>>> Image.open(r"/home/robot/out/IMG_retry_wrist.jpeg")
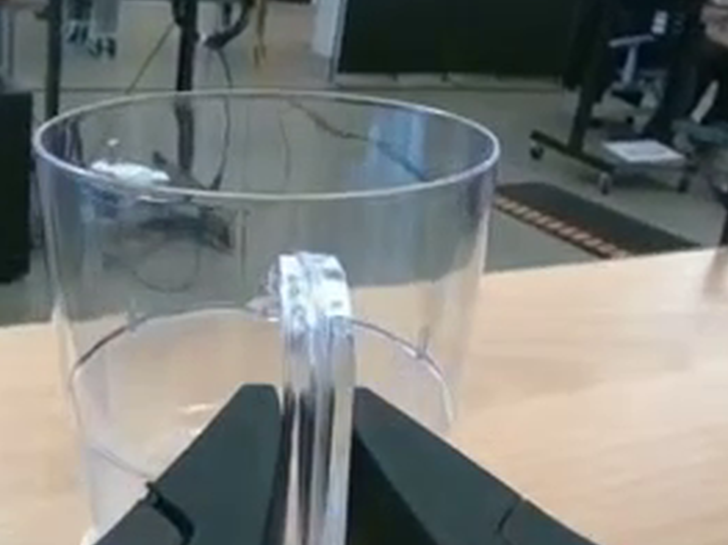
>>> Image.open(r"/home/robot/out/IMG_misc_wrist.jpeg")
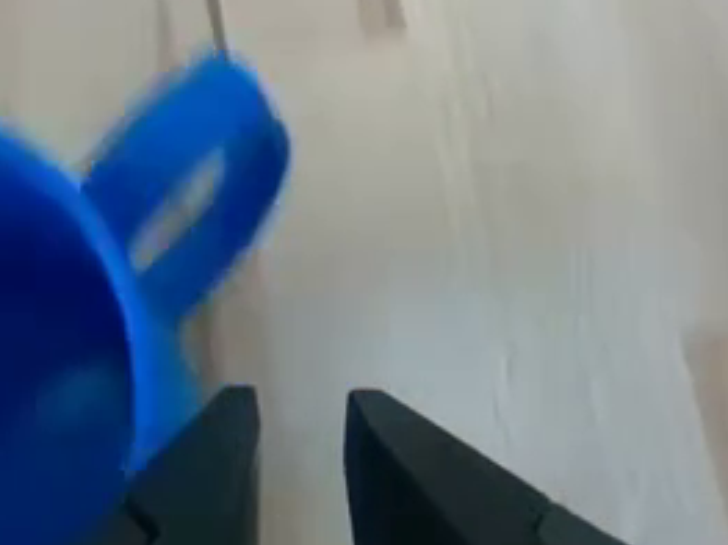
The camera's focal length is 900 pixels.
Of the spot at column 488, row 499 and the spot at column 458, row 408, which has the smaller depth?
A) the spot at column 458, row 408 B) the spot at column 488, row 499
B)
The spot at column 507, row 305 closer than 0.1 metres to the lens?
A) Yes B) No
B)
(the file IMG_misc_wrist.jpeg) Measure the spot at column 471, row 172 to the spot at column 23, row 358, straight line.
0.1 metres
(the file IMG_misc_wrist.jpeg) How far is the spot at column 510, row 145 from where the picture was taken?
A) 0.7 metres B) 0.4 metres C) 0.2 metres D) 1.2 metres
C)
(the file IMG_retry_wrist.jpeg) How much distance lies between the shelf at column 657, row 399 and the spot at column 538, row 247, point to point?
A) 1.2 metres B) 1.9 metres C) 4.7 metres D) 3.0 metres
D)
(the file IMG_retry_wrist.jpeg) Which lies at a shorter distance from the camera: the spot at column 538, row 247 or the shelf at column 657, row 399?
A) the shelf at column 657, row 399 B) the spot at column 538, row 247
A)
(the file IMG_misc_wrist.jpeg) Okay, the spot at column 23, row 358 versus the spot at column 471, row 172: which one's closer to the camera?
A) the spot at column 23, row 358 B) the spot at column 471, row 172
A)
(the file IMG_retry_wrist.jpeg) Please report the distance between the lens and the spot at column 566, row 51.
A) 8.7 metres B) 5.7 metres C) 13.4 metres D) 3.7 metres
B)
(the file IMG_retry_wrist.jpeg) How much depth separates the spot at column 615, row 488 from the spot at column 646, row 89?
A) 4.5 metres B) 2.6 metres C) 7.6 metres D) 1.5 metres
A)
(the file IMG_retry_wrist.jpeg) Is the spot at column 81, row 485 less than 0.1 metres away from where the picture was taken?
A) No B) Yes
A)
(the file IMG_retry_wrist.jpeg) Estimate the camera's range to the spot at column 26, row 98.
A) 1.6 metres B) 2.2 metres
B)
